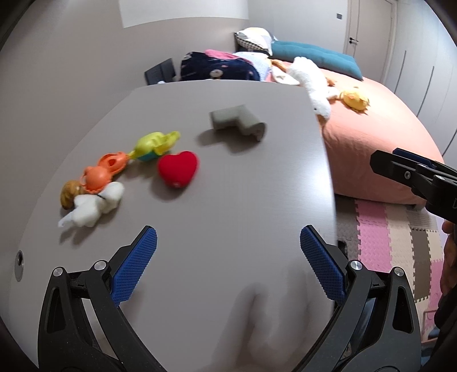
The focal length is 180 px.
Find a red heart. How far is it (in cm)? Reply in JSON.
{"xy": [177, 169], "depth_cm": 18.2}
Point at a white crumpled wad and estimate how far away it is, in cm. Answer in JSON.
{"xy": [94, 205], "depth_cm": 16.0}
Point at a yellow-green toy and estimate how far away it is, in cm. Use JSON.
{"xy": [154, 144], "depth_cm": 20.7}
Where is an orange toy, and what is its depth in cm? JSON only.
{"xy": [103, 170], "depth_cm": 18.8}
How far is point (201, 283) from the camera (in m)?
0.132
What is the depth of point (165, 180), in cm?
18.4
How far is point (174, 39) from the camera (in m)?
0.526
